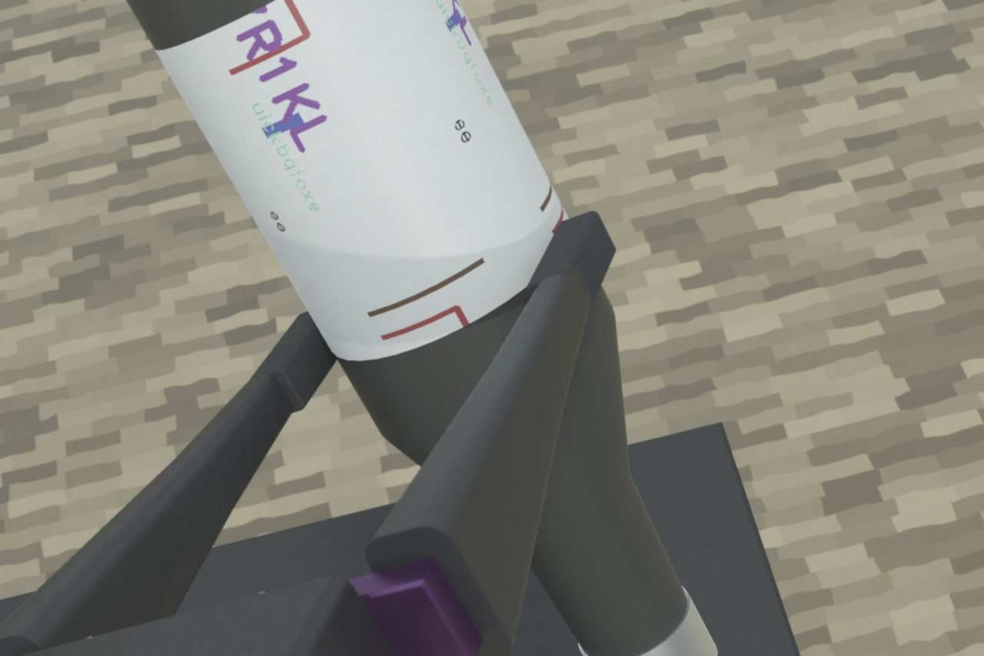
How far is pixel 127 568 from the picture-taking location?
0.276 metres

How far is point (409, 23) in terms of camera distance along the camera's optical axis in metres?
0.301

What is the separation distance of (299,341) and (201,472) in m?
0.050

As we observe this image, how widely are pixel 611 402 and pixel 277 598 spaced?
0.136 m

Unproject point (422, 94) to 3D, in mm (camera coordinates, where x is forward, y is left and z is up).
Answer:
(303, 14, 46)

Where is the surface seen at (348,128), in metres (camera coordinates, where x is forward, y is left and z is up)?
(0.300, 0.028, 0.039)

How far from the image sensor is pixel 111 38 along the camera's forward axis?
5.992ft

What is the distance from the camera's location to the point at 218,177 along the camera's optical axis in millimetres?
1707

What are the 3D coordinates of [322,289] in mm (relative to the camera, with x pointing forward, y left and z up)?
(320, 35, 8)

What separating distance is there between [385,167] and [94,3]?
1658mm

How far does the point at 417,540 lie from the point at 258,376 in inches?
4.82

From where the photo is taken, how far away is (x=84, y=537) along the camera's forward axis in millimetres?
1506

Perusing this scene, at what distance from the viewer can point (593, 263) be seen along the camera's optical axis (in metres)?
0.315

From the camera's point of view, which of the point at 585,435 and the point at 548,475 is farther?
the point at 585,435

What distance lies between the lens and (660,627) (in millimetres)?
364

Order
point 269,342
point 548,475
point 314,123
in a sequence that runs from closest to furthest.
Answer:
point 548,475
point 314,123
point 269,342

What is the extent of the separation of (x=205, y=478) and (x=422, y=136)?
79mm

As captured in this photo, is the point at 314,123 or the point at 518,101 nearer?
the point at 314,123

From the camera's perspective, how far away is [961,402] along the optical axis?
1.483 metres

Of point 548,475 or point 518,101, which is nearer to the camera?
point 548,475

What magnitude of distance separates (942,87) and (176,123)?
848mm

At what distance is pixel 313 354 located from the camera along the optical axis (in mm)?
343

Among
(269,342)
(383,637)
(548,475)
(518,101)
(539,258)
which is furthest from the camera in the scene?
(518,101)
